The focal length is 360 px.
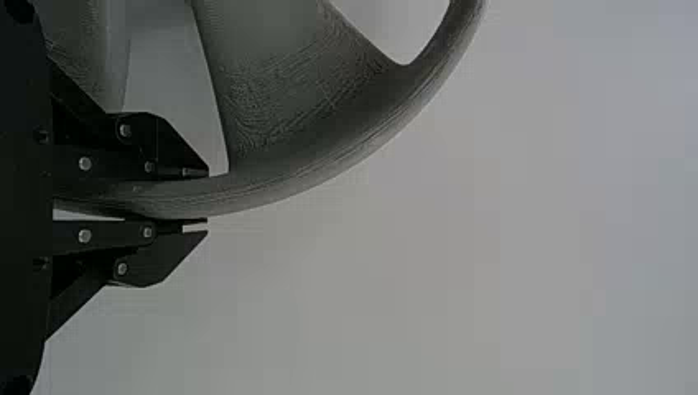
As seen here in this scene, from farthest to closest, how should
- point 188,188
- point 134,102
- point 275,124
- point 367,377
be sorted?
1. point 367,377
2. point 134,102
3. point 275,124
4. point 188,188

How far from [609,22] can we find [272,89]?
0.824ft

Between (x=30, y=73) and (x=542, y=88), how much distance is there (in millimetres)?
267

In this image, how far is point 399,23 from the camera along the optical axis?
0.757ft

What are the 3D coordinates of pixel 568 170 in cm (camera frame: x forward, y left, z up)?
(24.7, -15.3, 2.1)

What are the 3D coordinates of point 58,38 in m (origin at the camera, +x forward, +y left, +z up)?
(0.136, 0.113, 0.063)

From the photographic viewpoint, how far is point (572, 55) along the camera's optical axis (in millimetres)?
245

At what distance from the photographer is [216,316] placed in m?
0.223

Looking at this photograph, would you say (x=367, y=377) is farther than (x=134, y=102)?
Yes

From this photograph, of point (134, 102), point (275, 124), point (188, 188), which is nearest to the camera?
point (188, 188)

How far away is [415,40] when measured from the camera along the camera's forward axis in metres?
0.232

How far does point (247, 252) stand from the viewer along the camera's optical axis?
224mm

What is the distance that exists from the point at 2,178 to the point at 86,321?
0.189 metres

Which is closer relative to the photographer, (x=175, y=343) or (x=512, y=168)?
(x=175, y=343)

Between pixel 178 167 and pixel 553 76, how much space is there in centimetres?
24.5

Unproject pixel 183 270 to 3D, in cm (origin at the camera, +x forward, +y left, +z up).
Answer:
(22.0, 10.4, -4.3)

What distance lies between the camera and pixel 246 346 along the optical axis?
0.225 m

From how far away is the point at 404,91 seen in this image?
139 millimetres

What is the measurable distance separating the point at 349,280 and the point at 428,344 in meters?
0.070

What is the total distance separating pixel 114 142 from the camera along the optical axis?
0.369 ft

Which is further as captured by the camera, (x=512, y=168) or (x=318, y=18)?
(x=512, y=168)

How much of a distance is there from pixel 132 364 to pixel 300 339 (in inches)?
4.09

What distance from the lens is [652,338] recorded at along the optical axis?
0.845ft
